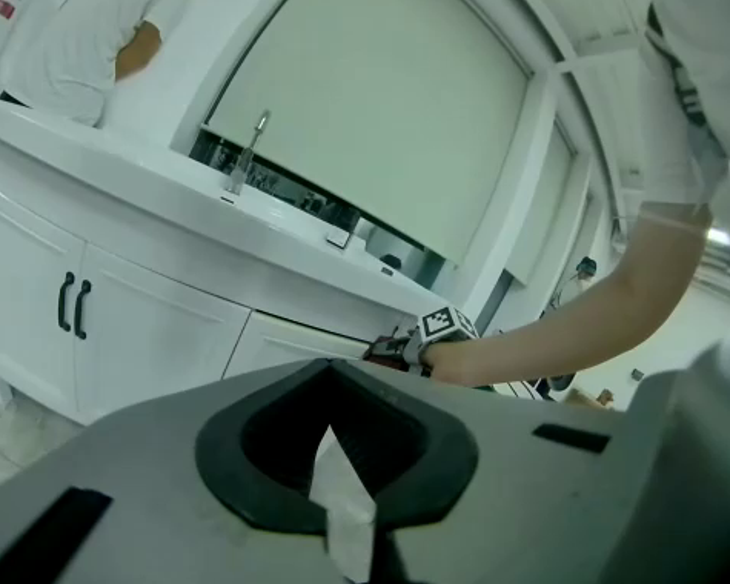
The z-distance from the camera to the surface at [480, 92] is 1.03 metres.
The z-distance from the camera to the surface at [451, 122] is 1.02 metres.
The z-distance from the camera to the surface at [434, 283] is 1.56 metres.
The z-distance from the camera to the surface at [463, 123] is 1.06 metres.
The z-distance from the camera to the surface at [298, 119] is 0.74 metres.
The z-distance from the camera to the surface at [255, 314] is 0.36 metres.
